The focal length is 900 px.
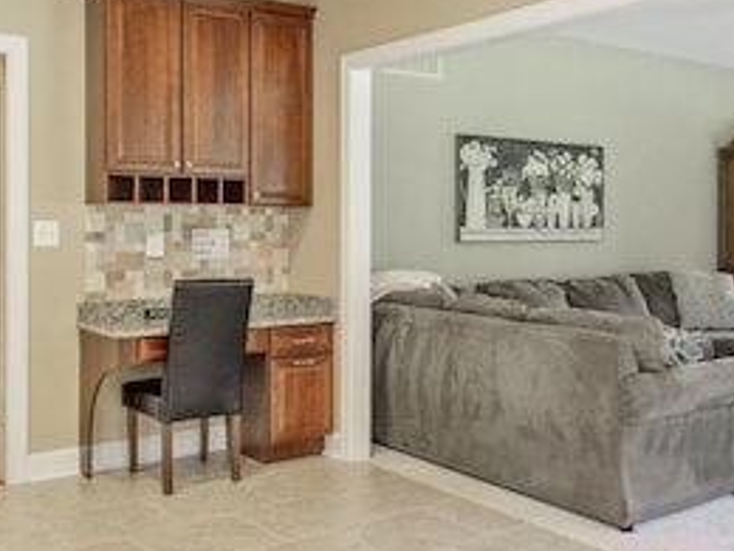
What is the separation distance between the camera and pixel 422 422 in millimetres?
5005

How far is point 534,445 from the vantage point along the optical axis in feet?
13.9

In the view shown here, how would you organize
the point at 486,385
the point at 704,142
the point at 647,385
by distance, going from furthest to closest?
the point at 704,142 > the point at 486,385 > the point at 647,385

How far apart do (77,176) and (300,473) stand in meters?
1.93

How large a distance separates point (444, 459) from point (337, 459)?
628mm

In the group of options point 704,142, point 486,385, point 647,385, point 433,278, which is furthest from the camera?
point 704,142

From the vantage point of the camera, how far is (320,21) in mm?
5165

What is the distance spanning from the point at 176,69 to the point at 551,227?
3311 mm

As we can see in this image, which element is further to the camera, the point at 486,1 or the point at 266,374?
the point at 266,374

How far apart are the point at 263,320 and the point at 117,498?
1.10 metres

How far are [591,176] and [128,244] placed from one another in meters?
3.83

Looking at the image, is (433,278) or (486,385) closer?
(486,385)

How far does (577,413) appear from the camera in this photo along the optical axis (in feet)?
13.1

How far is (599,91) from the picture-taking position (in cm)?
725

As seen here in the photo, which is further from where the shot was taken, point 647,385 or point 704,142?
point 704,142

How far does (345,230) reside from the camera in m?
5.05

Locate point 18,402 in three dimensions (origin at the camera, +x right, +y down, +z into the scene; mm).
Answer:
(-1715, 620, 4685)

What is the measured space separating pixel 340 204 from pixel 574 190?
8.75ft

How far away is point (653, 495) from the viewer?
3.91 metres

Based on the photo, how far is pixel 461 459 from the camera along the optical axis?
15.5 feet

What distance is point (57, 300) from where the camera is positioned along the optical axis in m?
4.78

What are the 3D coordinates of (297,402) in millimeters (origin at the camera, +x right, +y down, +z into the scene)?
(-357, 679, 4974)

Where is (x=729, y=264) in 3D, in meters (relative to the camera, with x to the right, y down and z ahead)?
(3.41, -0.11, 8.19)
